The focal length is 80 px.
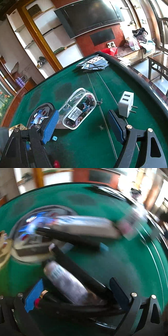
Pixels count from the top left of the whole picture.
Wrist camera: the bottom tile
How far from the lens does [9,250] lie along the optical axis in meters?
0.118

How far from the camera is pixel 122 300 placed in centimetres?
6.5

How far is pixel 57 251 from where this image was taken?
4.67 inches

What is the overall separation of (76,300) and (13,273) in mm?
122

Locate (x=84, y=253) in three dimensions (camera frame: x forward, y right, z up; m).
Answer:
(0.134, 0.001, -0.002)

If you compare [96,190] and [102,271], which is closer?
[102,271]

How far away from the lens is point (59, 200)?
0.722 feet

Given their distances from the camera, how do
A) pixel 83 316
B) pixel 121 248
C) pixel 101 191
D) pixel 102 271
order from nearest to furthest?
pixel 83 316 < pixel 102 271 < pixel 121 248 < pixel 101 191

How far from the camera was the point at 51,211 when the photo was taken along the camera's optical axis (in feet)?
0.606

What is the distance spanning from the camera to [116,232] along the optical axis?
145 millimetres

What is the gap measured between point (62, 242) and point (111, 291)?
0.368 feet

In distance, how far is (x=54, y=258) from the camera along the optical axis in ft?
0.404

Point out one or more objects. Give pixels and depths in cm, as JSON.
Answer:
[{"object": "silver-grey cylindrical tube", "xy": [67, 283], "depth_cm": 9.4}, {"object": "long black bar", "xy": [78, 271], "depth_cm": 10.4}, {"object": "long white flat box", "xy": [85, 226], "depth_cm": 13.6}]

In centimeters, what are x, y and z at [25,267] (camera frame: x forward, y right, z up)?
(10.9, -10.1, -2.6)

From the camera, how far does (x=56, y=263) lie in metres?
0.106

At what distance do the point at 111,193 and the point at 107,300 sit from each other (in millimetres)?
405

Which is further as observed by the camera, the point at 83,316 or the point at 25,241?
the point at 25,241

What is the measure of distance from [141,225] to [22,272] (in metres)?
0.344
